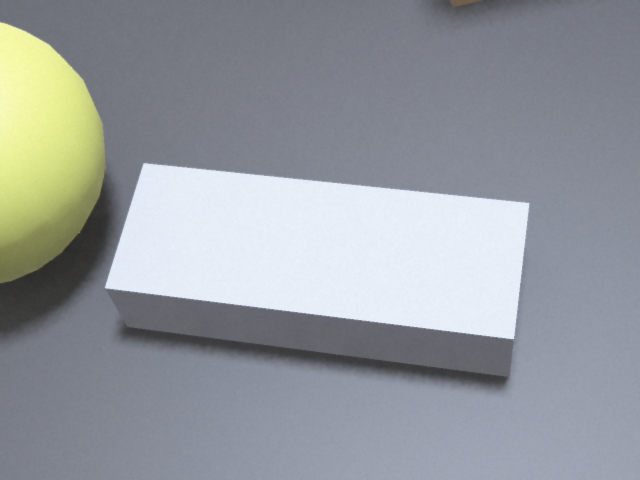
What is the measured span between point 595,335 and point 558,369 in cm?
1.4

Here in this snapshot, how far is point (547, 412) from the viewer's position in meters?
0.295

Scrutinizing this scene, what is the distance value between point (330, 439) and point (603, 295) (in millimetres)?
85

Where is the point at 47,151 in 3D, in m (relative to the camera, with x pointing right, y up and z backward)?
(-0.070, 0.023, -0.289)

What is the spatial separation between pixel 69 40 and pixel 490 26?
0.140 m

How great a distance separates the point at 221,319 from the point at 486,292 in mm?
71

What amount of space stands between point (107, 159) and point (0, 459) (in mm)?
98

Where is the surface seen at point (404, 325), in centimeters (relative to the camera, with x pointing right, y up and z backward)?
(2.1, -2.2, -28.5)

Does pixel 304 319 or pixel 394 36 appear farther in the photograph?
pixel 394 36

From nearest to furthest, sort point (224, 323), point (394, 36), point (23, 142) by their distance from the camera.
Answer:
point (23, 142) → point (224, 323) → point (394, 36)

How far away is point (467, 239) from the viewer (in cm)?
29.5

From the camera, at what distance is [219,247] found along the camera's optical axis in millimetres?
302

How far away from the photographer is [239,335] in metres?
0.310

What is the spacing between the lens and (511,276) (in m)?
0.289

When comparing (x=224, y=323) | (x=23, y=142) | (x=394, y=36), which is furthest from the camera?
(x=394, y=36)

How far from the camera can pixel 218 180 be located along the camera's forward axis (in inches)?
12.31

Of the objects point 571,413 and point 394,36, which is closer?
point 571,413

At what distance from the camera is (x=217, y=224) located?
12.03 inches

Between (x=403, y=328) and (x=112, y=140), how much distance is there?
0.401ft

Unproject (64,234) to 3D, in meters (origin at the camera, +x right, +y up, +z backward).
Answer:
(-0.069, 0.001, -0.305)

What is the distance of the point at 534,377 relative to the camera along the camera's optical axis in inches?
11.81

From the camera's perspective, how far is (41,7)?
38.5 centimetres
